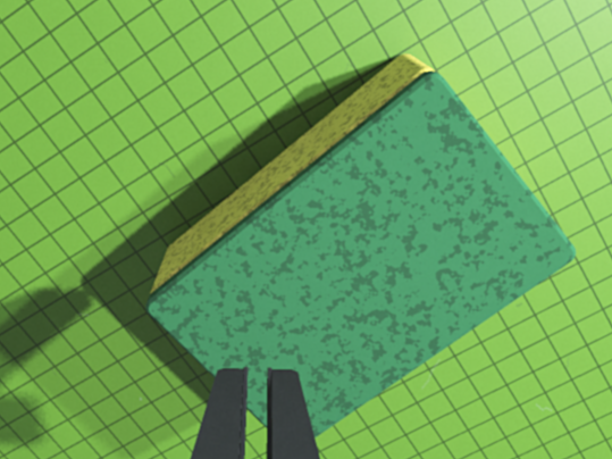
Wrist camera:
Which of the surface at [525, 227] and the sponge at [359, 249] has the smaller distance to the fingertips? Return JSON. Answer: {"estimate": "sponge at [359, 249]"}
